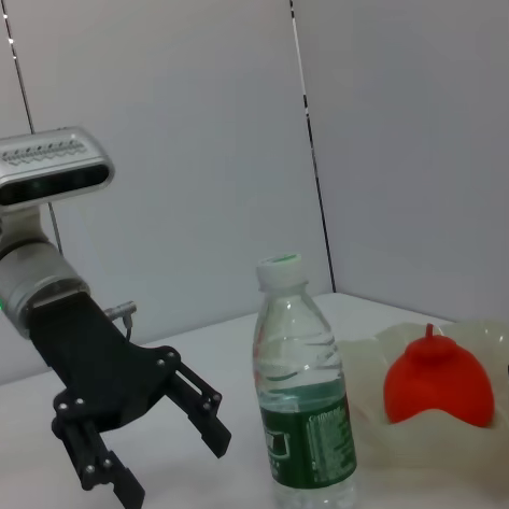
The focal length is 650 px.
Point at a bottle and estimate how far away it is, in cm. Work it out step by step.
Location: (297, 365)
Endpoints: (257, 394), (343, 381)
Size in the image = sqrt((343 - 257)^2 + (394 - 381)^2) = 87 px
True size: about 5.7 cm
Distance from the camera = focal length * true size / size in the image = 650 * 5.7 / 87 = 42.6 cm
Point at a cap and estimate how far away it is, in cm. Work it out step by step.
Location: (281, 271)
Endpoints: (259, 278), (301, 266)
Size in the image = sqrt((301 - 259)^2 + (278 - 266)^2) = 44 px
True size: about 2.8 cm
Distance from the camera = focal length * true size / size in the image = 650 * 2.8 / 44 = 41.4 cm
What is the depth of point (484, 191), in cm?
70.5
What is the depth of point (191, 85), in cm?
92.3
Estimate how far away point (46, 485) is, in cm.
55.9
